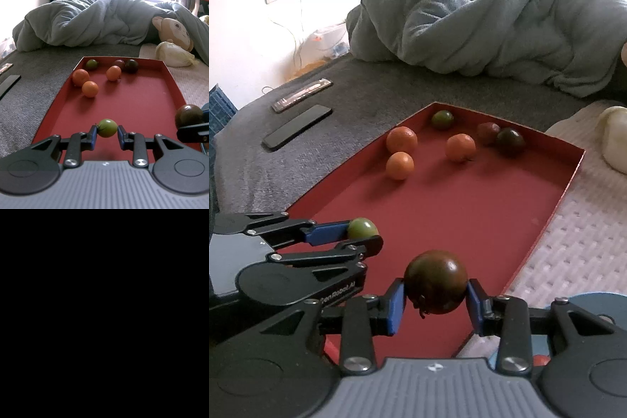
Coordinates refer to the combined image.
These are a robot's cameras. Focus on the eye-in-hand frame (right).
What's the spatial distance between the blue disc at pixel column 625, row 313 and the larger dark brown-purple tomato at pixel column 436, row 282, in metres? 0.181 m.
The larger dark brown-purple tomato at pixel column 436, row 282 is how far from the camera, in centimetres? 12.9 cm.
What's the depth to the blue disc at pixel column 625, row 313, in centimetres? 17.9 cm.
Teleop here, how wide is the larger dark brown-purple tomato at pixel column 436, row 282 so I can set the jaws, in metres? 0.034 m.
